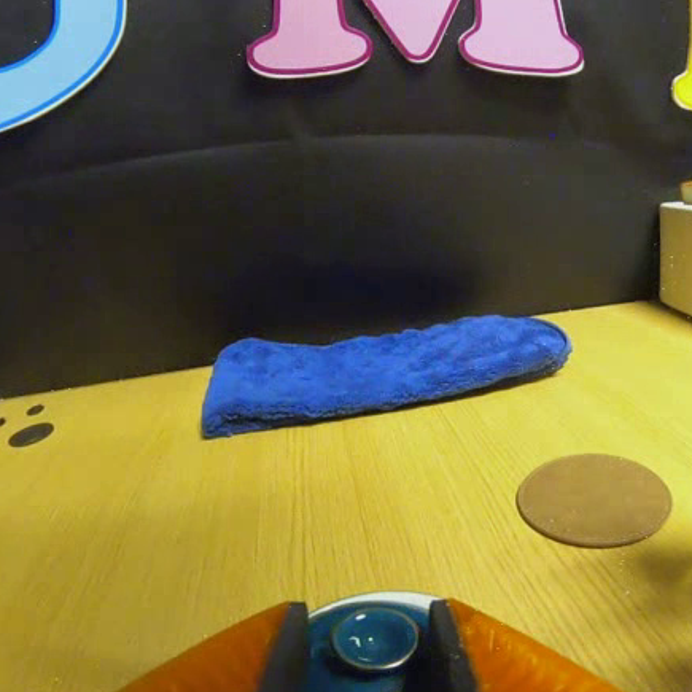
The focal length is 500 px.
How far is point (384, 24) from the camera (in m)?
0.39
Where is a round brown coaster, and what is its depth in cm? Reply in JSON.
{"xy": [594, 500], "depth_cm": 26.9}
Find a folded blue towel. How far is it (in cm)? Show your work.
Location: (379, 369)
Edges: (207, 391), (568, 339)
Apparent size = √((568 − 207)² + (391 − 339)²) = 365 px
Physical size ≈ 35.2 cm
Depth = focal length × physical size / apparent size = 500 × 35.2 / 365 = 48.2 cm
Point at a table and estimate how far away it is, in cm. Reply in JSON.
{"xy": [101, 541], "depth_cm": 29.3}
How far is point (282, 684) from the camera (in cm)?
9.3
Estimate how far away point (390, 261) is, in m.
0.55
